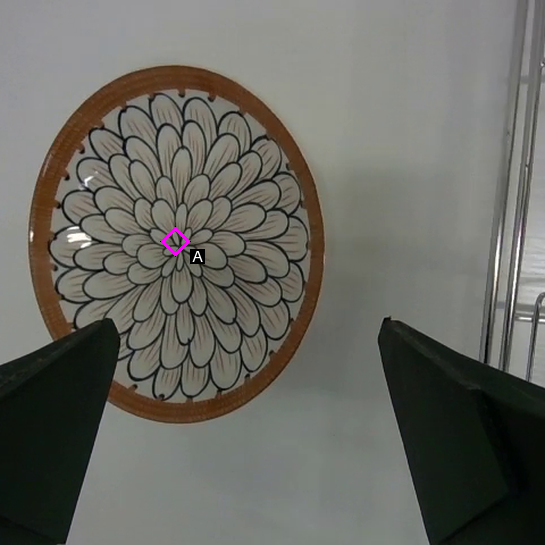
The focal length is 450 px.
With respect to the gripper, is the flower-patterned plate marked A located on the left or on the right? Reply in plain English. Relative to the gripper, the flower-patterned plate marked A is on the left.
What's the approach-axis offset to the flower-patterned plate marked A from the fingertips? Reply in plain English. Measured along the approach axis, the fingertips are short of the flower-patterned plate marked A by 11.6cm.
